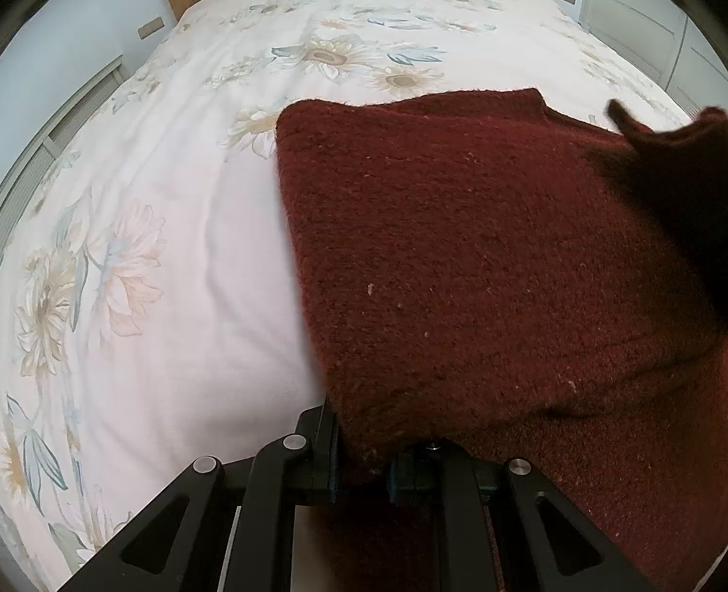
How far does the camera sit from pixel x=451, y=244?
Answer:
11.5 centimeters.
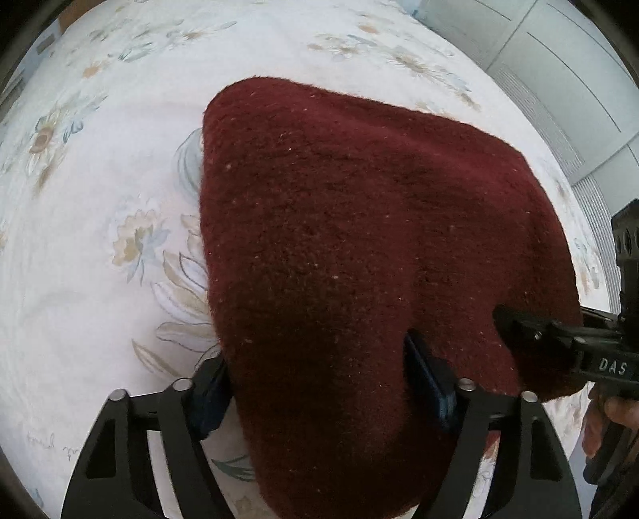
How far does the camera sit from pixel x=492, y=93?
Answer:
35.3 centimeters.
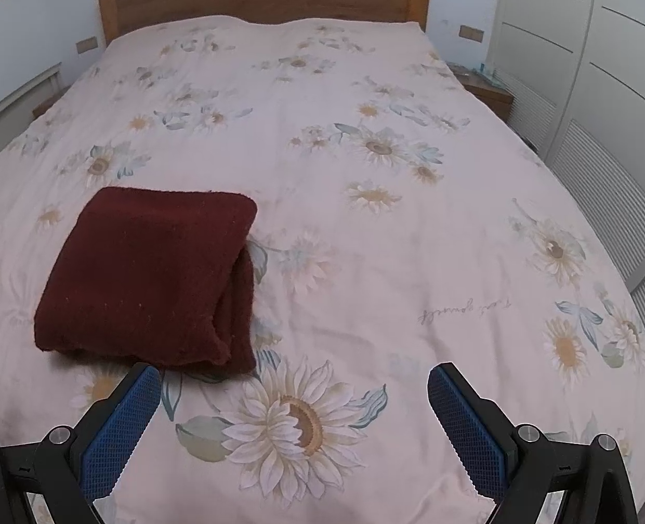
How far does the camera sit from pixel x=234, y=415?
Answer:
27.2 centimeters.
